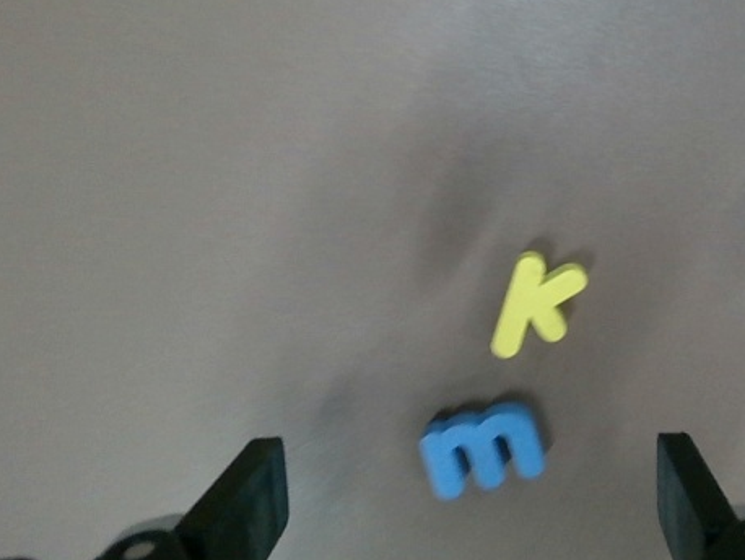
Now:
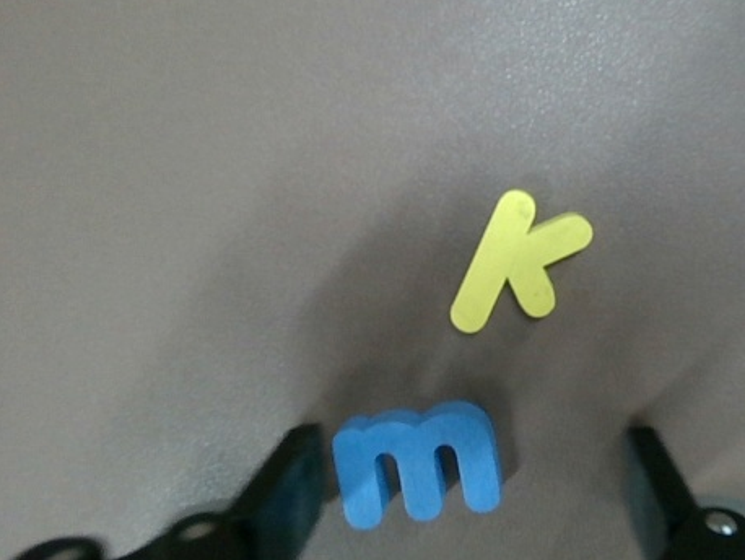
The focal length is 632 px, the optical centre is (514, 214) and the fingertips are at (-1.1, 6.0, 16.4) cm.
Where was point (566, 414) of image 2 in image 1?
[583, 404]
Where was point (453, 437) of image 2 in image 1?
[505, 429]
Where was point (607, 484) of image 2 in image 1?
[616, 449]
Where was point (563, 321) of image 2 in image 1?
[572, 341]
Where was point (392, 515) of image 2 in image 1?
[468, 487]
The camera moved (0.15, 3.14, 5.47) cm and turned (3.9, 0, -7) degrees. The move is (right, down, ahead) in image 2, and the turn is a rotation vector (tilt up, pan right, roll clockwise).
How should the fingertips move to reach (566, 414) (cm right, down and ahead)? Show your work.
Match in image 1: (583, 404)
Lens distortion: small
Without the rotation = (583, 404) rotated by (-3.9, 0, 7) degrees = (558, 459)
Parallax in y = 459 - 414 = 45 px
Pixels from centre = 459 - 214 = 245 px
Depth = (focal length · move down - pixels from centre · move ahead) / parallax = (632 · 3.14 - 245 · 5.47) / 45 = (1984.48 - 1340.15) / 45 = 644.33 / 45 = 14.3 cm
Right of the camera = (x - centre x) · depth / focal length = (566 - 514) · 14.3 / 632 = 1.2 cm
Down from the camera = (y - centre y) · depth / focal length = (414 - 214) · 14.3 / 632 = 4.5 cm
Offset = (right, down, depth) - fingertips = (1.2, 4.5, 14.3) - (-1.1, 6.0, 16.4) = (2.3, -1.5, -2.1) cm
Is that point where the fingertips would close? maybe
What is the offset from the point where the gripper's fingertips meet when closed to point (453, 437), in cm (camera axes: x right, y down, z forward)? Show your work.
Match in image 1: (505, 429)
Lens distortion: small
Without the rotation = (505, 429) rotated by (-3.9, 0, 7) degrees = (475, 475)
Parallax in y = 475 - 437 = 38 px
Pixels from centre = 475 - 214 = 261 px
Depth = (focal length · move down - pixels from centre · move ahead) / parallax = (632 · 3.14 - 261 · 5.47) / 38 = (1984.48 - 1427.67) / 38 = 556.81 / 38 = 14.7 cm
Right of the camera = (x - centre x) · depth / focal length = (453 - 514) · 14.7 / 632 = -1.4 cm
Down from the camera = (y - centre y) · depth / focal length = (437 - 214) · 14.7 / 632 = 5.2 cm
Offset = (right, down, depth) - fingertips = (-1.4, 5.2, 14.7) - (-1.1, 6.0, 16.4) = (-0.3, -0.8, -1.7) cm
Is that point where the fingertips would close? maybe
